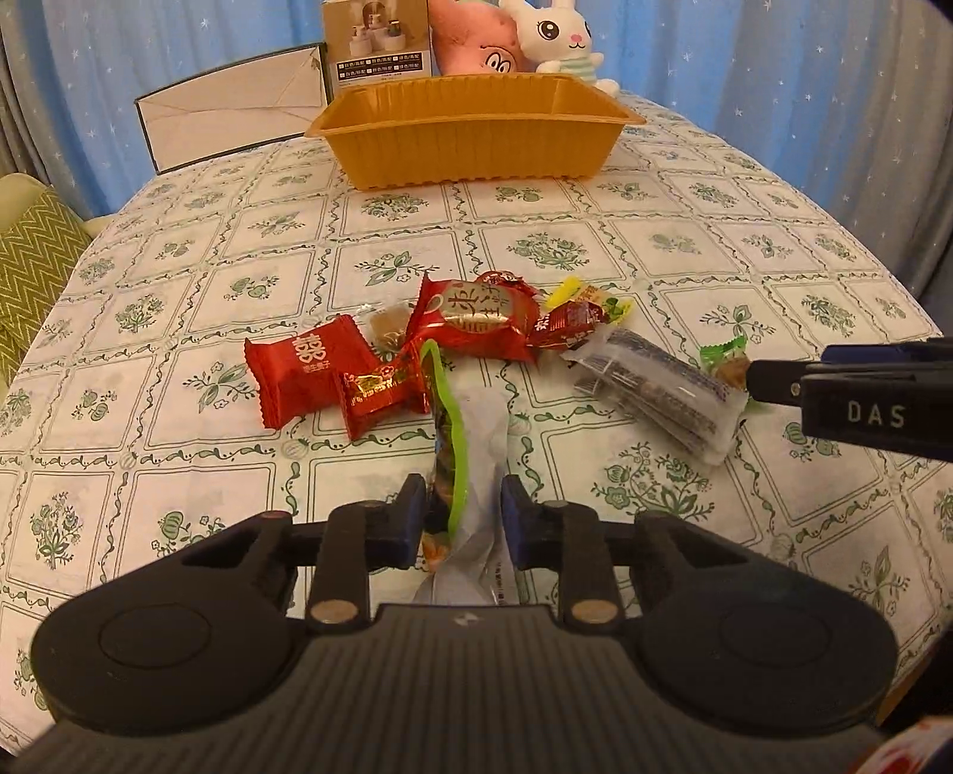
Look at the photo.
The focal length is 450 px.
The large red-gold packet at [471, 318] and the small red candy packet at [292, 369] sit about 3.3 in from each other.
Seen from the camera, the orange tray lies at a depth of 11.9 in.
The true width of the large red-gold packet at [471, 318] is 1.4 in.
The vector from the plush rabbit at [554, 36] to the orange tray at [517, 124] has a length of 11.4 in.
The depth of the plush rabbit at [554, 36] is 17.4 in.
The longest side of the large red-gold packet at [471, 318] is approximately 2.3 in.
